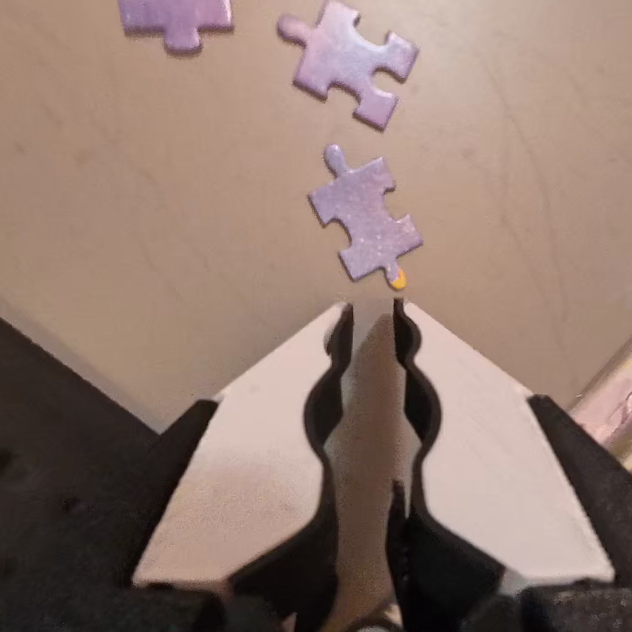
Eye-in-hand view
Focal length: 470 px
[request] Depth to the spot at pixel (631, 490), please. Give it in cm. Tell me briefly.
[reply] Somewhere near 6.7 cm.
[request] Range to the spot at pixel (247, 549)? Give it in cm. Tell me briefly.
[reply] Depth: 6.6 cm.
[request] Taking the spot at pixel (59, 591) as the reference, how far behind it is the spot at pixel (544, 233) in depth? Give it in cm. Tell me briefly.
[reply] Around 9.6 cm deeper.
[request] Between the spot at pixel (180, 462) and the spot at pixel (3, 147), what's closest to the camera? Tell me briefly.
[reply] The spot at pixel (180, 462) is in front.
